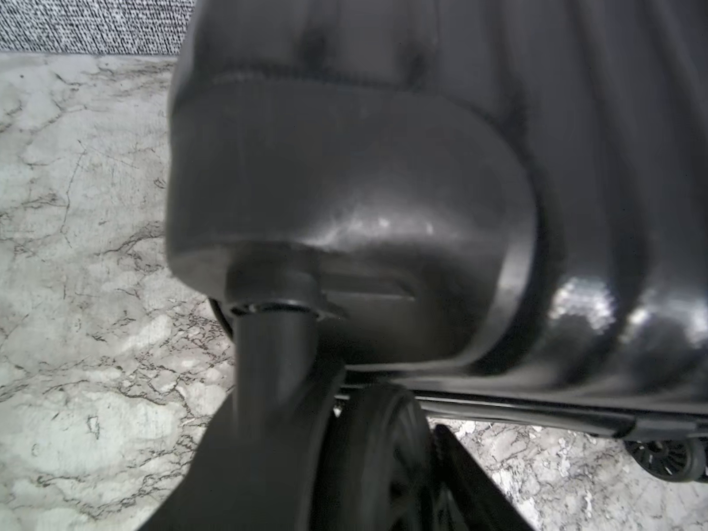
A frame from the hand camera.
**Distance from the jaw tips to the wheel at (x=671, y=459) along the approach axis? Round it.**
3 inches

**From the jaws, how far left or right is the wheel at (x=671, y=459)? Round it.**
11 inches right

